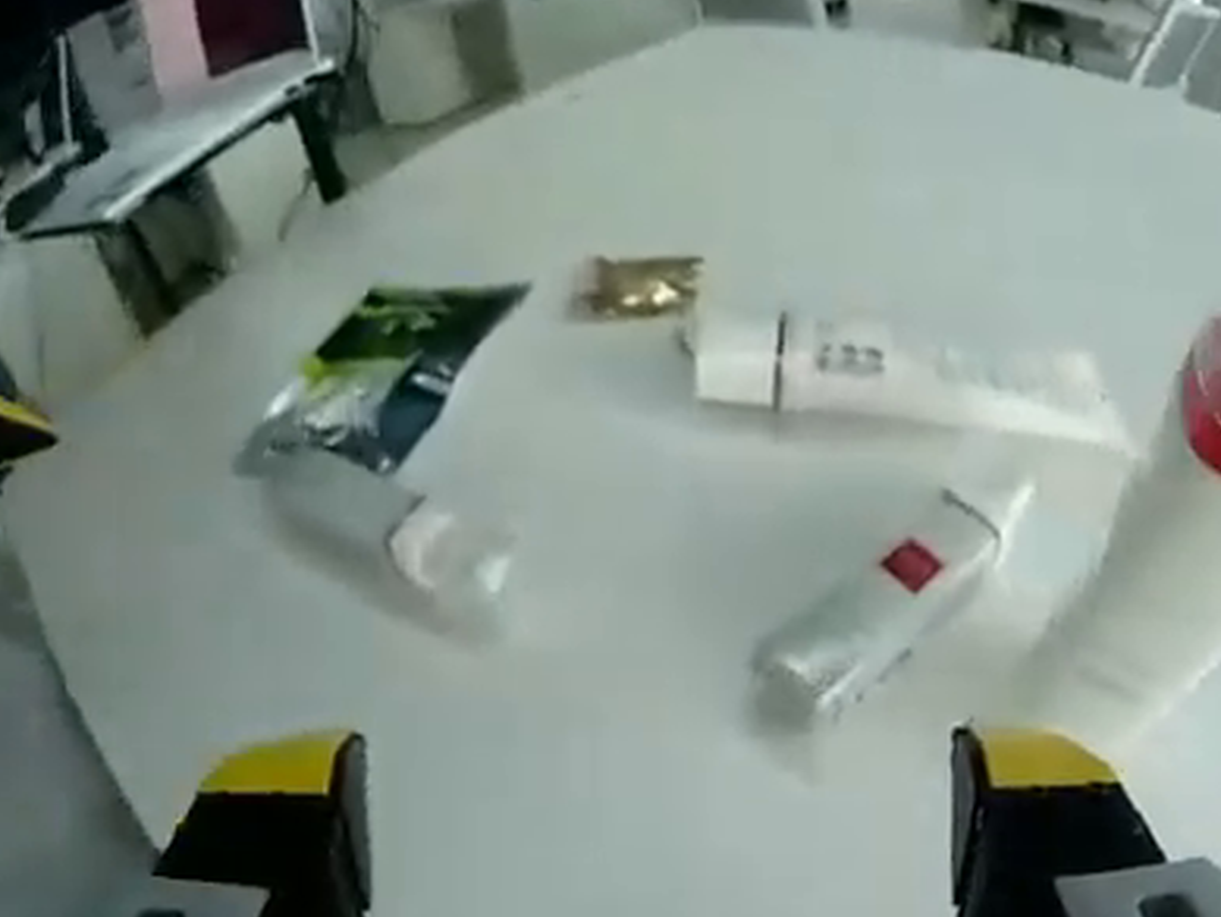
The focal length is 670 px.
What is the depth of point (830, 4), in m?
1.897
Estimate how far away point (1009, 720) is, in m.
0.170
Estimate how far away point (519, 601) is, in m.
0.225
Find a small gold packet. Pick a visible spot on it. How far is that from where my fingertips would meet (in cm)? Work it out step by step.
Where the fingertips would meet: pixel (714, 719), depth ≈ 12.8 cm
Small gold packet: pixel (623, 287), depth ≈ 35.9 cm
Forward = object depth - fingertip depth = 35.9 - 12.8 = 23.1 cm
Right of the fingertips ≈ -3.1 cm
Down from the fingertips ≈ -14.4 cm
Distance = √(forward² + right² + down²) = √(23.1² + (-3.1)² + (-14.4)²) = 27.4 cm
